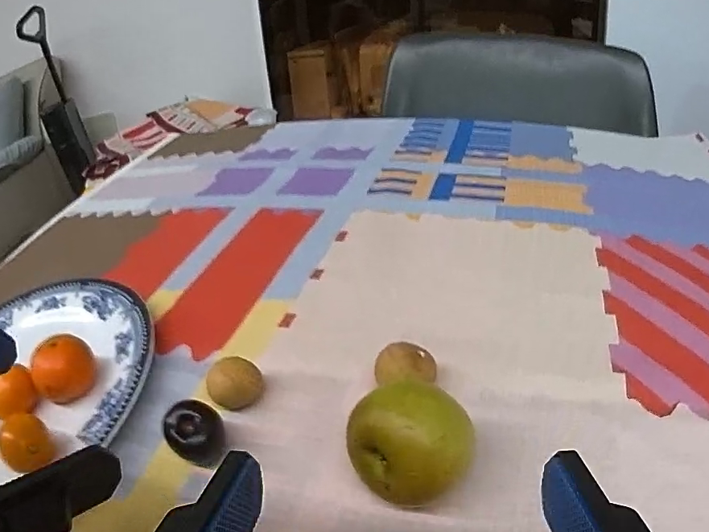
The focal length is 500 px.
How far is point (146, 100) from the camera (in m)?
1.581
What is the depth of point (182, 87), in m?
1.536
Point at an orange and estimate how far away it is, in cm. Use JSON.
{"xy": [61, 363], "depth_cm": 22.4}
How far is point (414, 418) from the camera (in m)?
0.171
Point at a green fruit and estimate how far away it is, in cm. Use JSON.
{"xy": [410, 439], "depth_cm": 16.9}
